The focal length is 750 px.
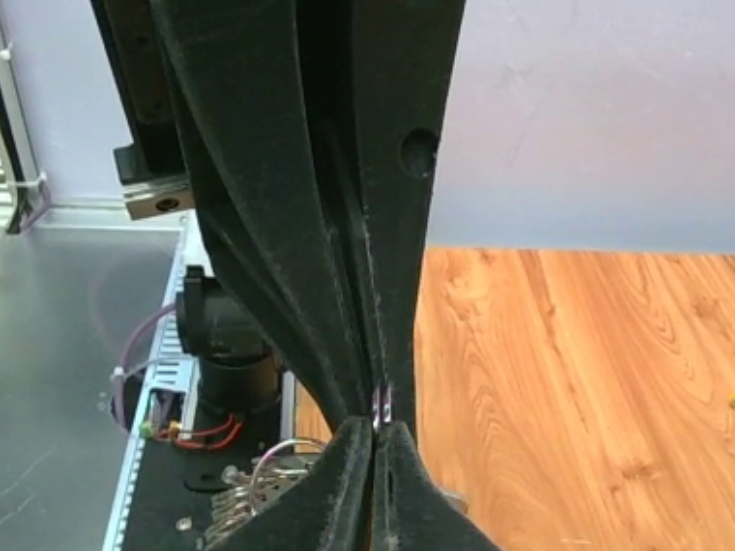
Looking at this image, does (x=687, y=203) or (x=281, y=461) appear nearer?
(x=281, y=461)

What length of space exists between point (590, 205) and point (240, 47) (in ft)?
2.71

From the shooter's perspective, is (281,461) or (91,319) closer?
(281,461)

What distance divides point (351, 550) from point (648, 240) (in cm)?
92.2

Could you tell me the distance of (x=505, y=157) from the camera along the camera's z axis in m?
0.86

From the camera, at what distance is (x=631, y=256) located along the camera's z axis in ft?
2.84

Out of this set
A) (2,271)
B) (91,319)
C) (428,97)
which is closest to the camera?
(428,97)

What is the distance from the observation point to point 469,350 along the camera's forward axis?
0.72 meters

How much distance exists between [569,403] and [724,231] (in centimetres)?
41.2

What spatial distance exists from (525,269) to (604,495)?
1.011ft

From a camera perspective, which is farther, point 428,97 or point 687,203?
point 687,203

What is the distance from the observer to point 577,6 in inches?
30.14

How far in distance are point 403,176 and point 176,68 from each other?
47mm

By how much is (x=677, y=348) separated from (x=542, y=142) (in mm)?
276

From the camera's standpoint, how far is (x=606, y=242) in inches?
36.64

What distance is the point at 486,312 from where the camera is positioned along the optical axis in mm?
765

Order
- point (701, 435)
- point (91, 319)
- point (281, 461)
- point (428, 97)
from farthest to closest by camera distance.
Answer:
point (91, 319)
point (701, 435)
point (281, 461)
point (428, 97)

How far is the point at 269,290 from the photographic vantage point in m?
0.18

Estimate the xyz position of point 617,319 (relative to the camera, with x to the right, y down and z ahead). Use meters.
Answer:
(0.260, 0.046, 0.765)

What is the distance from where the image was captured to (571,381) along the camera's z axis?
0.69 meters

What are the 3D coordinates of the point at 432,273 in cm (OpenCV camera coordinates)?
(7.1, -0.1, 81.3)

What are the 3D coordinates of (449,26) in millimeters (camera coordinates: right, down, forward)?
(15, -44, 136)

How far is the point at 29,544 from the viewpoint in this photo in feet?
1.71
